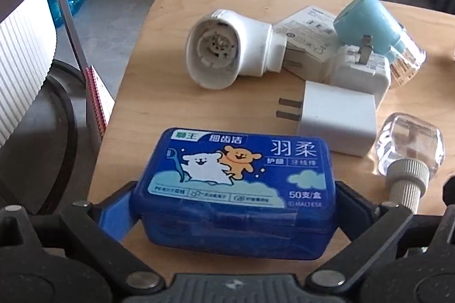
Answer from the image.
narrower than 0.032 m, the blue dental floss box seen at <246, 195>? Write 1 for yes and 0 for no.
0
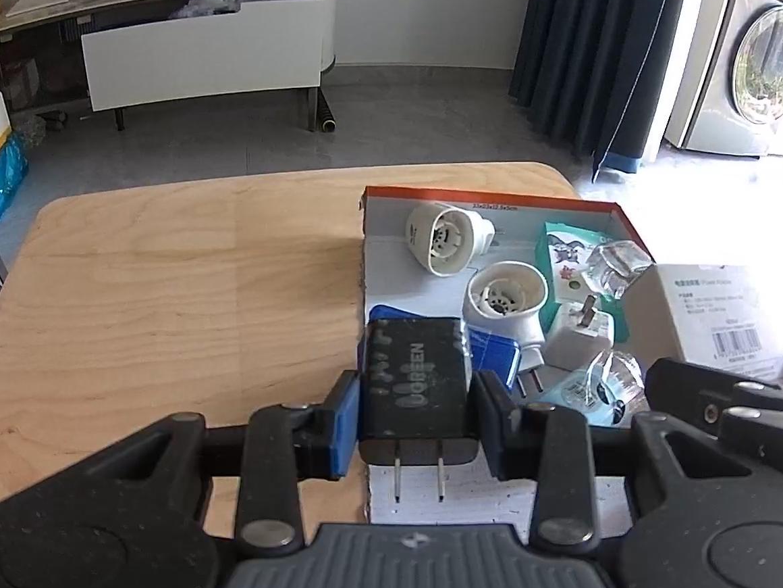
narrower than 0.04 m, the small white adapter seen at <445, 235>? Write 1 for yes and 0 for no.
0
